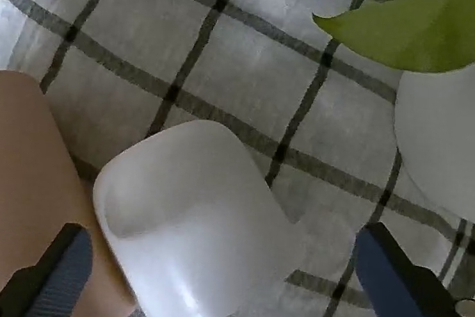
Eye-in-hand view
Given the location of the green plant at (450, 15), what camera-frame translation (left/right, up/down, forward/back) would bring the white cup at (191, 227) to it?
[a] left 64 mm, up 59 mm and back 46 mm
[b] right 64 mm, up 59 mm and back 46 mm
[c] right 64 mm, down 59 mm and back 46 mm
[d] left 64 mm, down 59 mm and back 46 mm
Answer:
[b]
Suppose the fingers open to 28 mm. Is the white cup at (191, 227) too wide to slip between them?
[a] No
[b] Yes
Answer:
[b]
